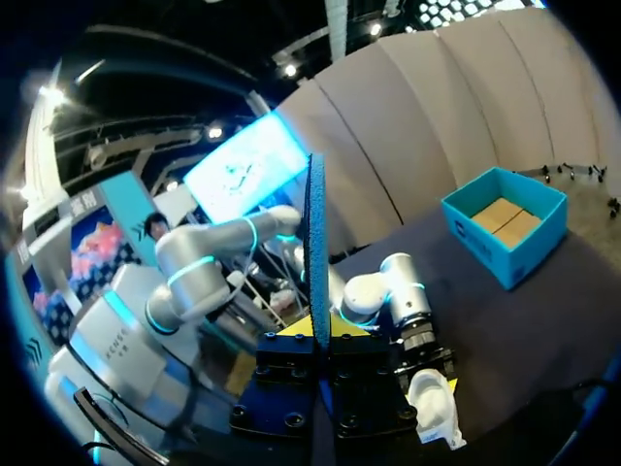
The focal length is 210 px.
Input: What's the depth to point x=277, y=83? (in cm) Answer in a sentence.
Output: Point x=277, y=83 is at a depth of 339.6 centimeters.
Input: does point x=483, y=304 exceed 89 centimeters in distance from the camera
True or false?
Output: False
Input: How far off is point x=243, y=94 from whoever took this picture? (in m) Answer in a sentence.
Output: From the lens, point x=243, y=94 is about 3.332 meters away.
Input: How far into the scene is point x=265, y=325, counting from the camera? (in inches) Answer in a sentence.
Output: Point x=265, y=325 lies at roughly 64.2 inches from the camera.
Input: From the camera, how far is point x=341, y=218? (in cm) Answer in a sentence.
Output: Point x=341, y=218 is at a depth of 219.7 centimeters.
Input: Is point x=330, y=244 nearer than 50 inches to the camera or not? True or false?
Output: False
